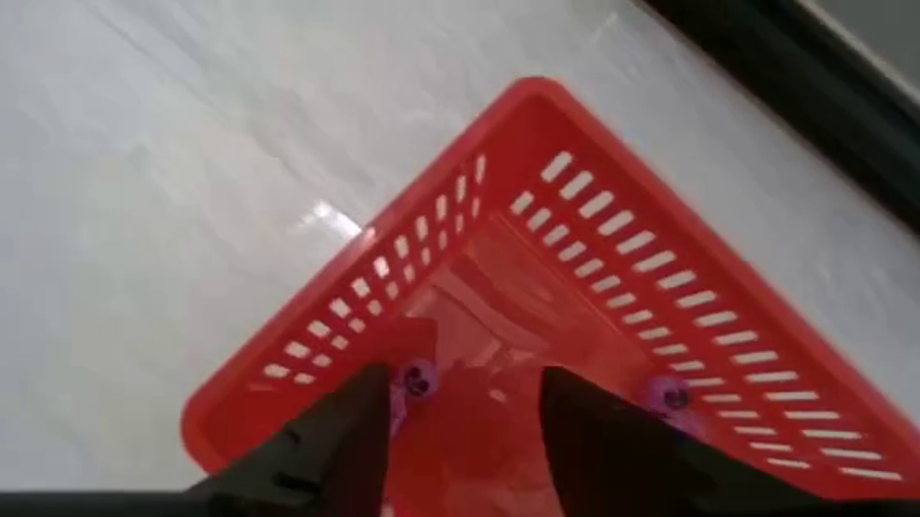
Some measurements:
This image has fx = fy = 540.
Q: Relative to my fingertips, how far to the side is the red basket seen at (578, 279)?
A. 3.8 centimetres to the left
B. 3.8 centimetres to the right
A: B. 3.8 centimetres to the right
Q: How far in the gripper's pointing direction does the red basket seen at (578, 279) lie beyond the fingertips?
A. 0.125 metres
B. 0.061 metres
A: B. 0.061 metres
